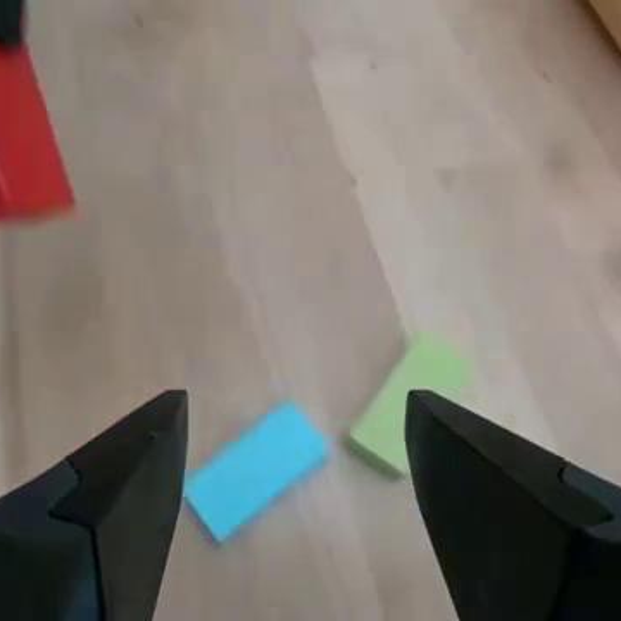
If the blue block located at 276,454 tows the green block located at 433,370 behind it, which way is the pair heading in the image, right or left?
Left
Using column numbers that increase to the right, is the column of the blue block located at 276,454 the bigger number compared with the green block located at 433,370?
No
